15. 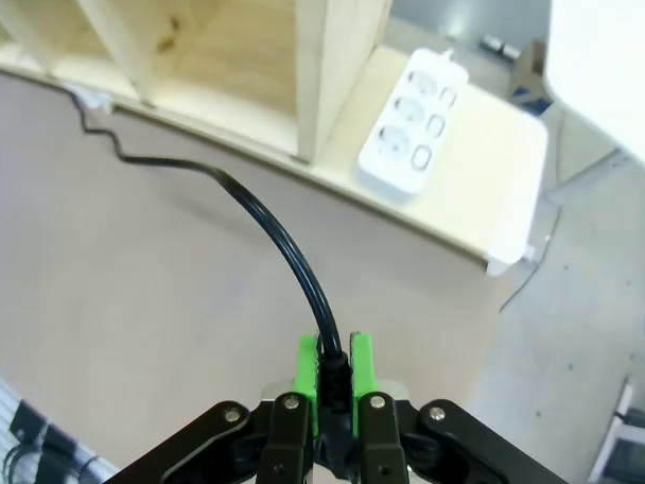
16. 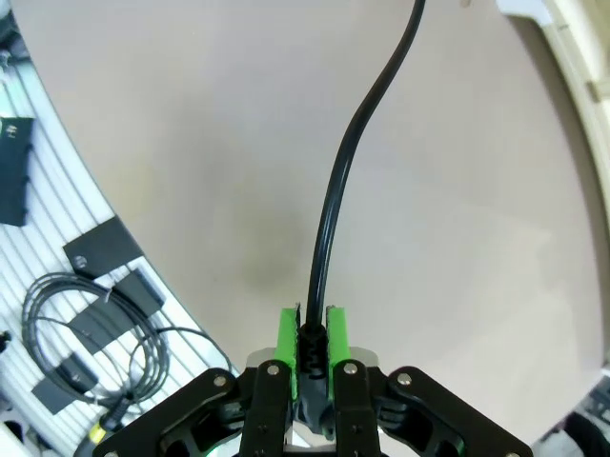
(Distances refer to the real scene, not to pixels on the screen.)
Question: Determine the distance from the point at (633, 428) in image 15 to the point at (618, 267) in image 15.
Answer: approximately 72.4cm

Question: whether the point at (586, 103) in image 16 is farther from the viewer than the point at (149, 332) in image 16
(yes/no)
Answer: no

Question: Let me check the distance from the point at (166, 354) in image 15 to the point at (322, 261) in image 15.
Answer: approximately 20.4cm

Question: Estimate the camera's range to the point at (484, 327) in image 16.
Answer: approximately 31.4cm

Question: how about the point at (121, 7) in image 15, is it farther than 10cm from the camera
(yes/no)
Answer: yes

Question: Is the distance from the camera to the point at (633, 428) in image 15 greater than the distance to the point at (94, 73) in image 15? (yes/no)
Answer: yes

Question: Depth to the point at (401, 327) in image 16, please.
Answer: approximately 29.9cm

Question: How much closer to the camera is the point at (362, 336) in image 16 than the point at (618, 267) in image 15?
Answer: 108.3cm

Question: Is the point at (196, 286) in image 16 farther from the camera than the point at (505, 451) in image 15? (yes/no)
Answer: yes

